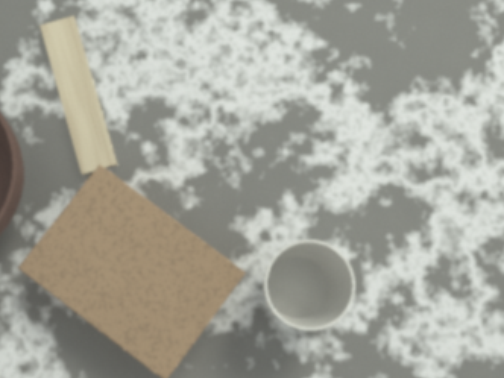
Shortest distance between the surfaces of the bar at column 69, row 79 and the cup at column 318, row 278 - 13.3 cm
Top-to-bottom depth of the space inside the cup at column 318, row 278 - 5.6 cm
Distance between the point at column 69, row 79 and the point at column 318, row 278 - 23.2 cm
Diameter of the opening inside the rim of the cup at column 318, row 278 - 5.2 cm
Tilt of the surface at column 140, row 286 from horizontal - 0°
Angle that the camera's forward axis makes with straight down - 12°
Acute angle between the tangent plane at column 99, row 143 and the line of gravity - 90°
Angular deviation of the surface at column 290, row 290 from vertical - 90°
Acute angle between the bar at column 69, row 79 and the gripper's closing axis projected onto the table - 73°
